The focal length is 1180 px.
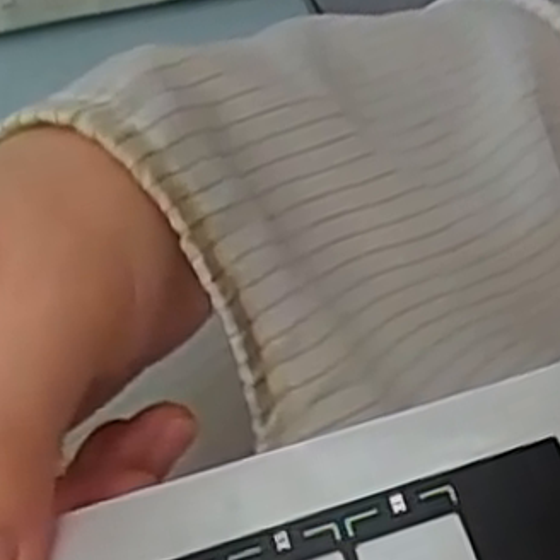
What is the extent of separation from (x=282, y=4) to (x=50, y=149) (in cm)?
31.1

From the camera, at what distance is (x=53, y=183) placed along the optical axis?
212 millimetres

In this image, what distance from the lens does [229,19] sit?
0.504m

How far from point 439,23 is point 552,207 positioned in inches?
3.00

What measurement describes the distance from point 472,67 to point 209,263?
132 mm

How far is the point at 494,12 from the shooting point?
1.156ft

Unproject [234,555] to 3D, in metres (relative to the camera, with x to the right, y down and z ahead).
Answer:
(-0.007, 0.043, 0.190)

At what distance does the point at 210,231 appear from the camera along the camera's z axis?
0.218 metres

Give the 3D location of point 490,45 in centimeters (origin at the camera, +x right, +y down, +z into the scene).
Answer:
(5.9, -6.6, 32.9)

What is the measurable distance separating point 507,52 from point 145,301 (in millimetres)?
160

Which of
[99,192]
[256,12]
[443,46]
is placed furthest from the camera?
[256,12]

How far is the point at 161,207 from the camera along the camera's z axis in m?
0.213

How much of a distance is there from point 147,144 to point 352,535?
0.262 feet

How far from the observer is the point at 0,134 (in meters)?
0.232

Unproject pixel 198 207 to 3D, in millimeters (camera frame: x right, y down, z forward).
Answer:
(-15, -14, 220)

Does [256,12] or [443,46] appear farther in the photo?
[256,12]

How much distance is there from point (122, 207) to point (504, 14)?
182 millimetres

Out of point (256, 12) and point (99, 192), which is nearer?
point (99, 192)

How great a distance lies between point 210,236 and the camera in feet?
0.715

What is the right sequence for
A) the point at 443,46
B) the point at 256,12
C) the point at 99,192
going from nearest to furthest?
the point at 99,192, the point at 443,46, the point at 256,12

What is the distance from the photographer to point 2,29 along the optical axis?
0.459 meters

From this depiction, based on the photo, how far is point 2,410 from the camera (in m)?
0.185
